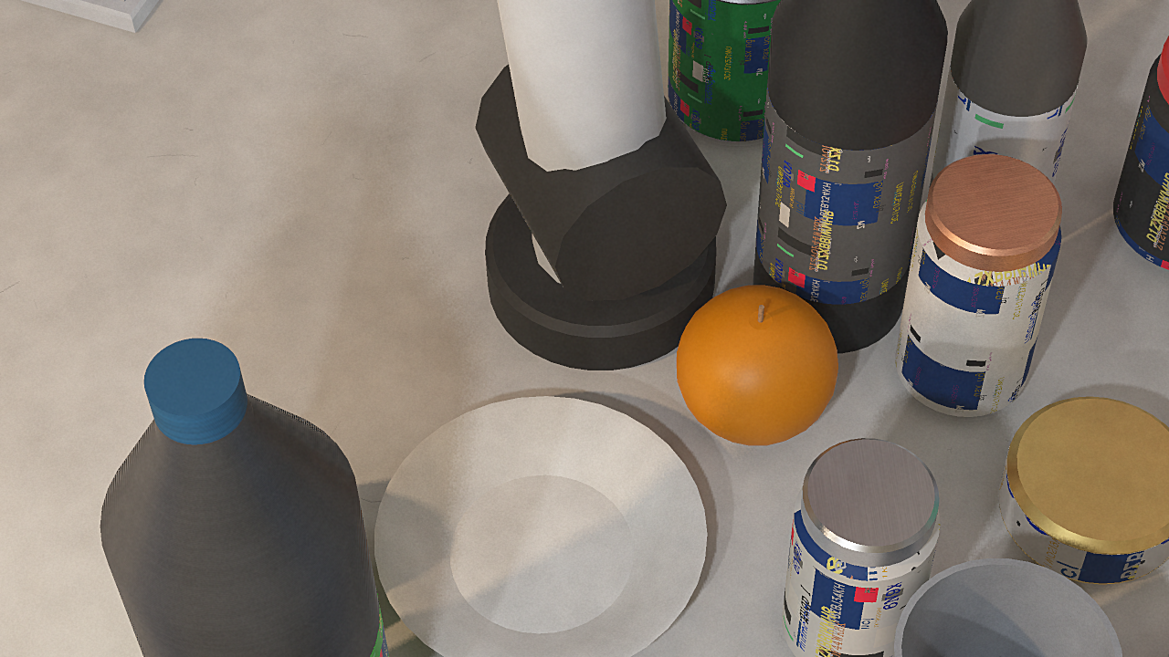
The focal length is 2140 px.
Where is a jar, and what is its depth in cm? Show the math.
Pixel: (858, 548)
Edges: (790, 542), (932, 558)
Apparent span = sqrt((932 - 790)^2 + (558 - 542)^2) = 143 px
True span ≈ 5.8 cm
Depth = focal length * true span / apparent span = 2140 * 5.8 / 143 = 86.8 cm
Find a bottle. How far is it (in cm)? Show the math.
Pixel: (236, 524)
Edges: (100, 533), (355, 484)
Apparent span = sqrt((355 - 100)^2 + (533 - 484)^2) = 260 px
True span ≈ 8.6 cm
Depth = focal length * true span / apparent span = 2140 * 8.6 / 260 = 70.8 cm
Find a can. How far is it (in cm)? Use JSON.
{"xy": [1090, 490], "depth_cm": 96.3}
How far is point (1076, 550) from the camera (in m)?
0.952
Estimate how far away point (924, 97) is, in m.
0.924
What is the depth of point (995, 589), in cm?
89.4
